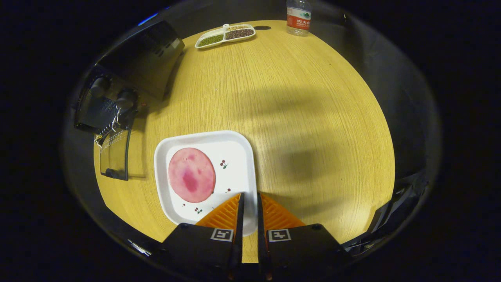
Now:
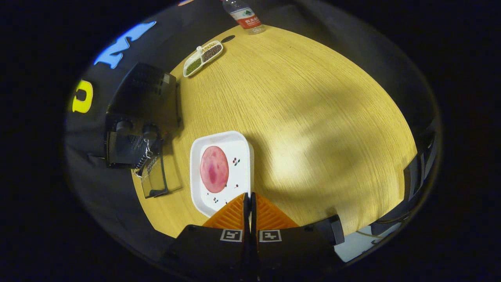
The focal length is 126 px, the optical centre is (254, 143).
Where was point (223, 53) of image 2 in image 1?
[252, 39]
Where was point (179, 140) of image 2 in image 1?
[157, 117]
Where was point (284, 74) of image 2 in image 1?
[315, 89]
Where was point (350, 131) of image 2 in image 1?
[355, 170]
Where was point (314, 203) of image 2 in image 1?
hidden
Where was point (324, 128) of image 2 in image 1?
[337, 161]
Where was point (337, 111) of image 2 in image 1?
[352, 148]
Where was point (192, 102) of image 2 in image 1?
[192, 77]
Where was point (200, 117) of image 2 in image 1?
[195, 99]
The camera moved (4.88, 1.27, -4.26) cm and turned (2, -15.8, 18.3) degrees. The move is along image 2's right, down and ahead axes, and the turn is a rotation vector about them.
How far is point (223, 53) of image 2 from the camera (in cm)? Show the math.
Match in image 1: (252, 39)
Lens distortion: too large to triangulate
Estimated depth ≈ 26.3 cm
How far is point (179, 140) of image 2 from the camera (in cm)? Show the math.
Match in image 1: (157, 117)
Lens distortion: too large to triangulate
Estimated depth ≈ 26.8 cm
